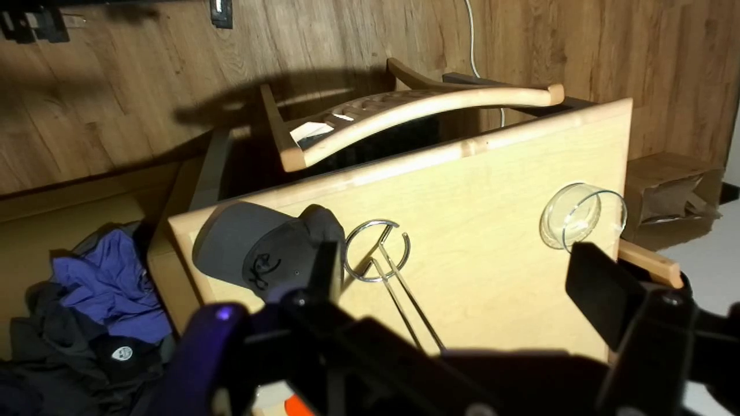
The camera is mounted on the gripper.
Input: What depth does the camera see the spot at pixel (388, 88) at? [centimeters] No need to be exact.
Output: 150
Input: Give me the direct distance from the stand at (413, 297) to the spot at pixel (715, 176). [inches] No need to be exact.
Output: 71
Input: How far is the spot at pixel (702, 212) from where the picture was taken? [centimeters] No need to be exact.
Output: 194
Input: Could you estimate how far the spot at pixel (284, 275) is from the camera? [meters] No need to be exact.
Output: 0.68
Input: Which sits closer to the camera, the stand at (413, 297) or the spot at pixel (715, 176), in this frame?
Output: stand at (413, 297)
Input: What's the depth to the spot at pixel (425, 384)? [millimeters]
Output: 76
